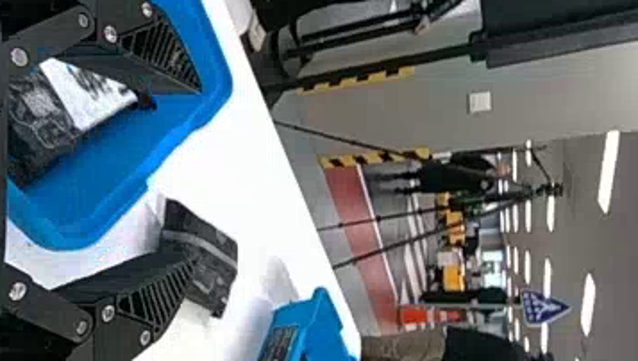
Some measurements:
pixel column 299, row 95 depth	268.2 centimetres.
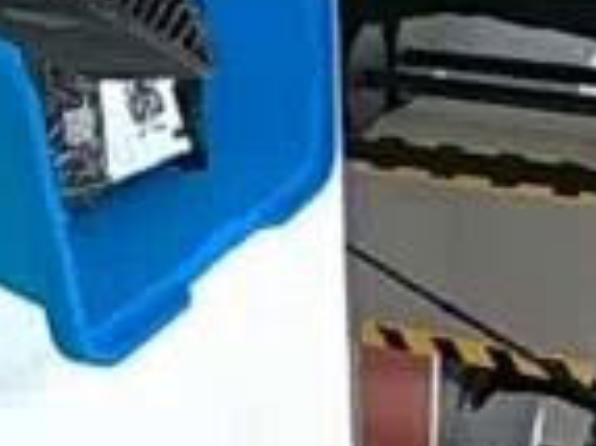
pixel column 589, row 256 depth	262.8 centimetres.
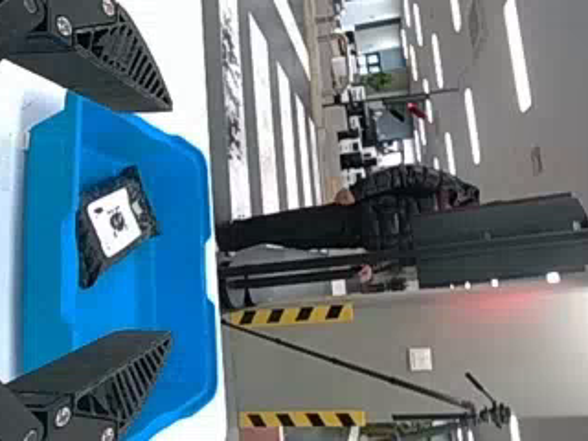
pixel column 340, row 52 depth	734.8 centimetres.
